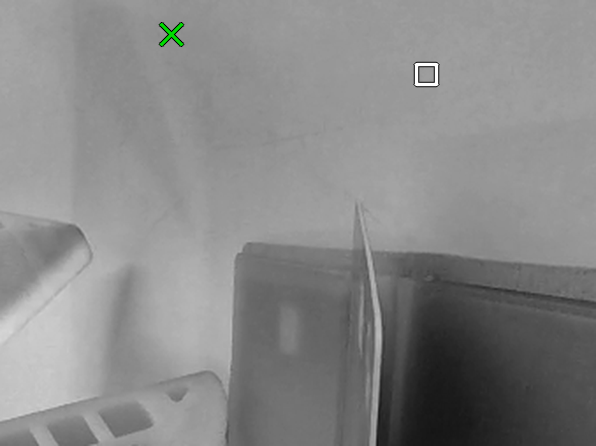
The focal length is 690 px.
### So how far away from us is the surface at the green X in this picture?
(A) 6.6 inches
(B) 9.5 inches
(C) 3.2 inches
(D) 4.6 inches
B

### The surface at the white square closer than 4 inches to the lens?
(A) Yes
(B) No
B

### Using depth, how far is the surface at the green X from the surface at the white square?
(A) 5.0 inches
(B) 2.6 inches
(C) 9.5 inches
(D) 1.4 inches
A

